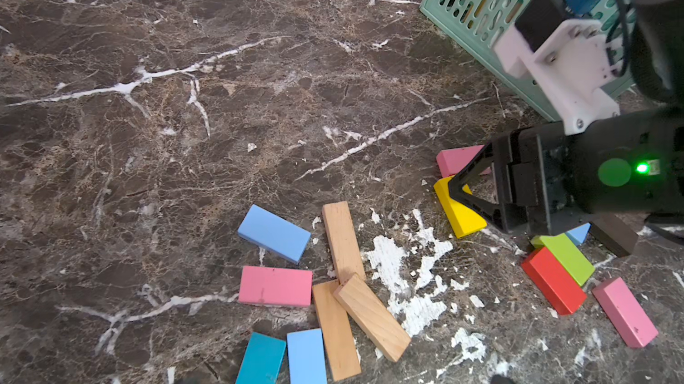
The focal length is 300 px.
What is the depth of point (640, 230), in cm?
36.8
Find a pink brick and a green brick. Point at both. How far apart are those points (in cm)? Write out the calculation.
Pink brick: pixel (617, 302), depth ≈ 31.3 cm
Green brick: pixel (560, 245), depth ≈ 32.2 cm
Gap across the image ≈ 7.6 cm
Depth gap = 32.2 - 31.3 = 0.9 cm
Distance = √(gap across the image² + depth gap²) = √(7.6² + 0.9²) = 7.7 cm
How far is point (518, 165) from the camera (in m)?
0.20
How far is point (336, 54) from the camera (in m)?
0.38
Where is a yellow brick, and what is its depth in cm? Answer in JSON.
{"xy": [466, 222], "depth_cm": 31.1}
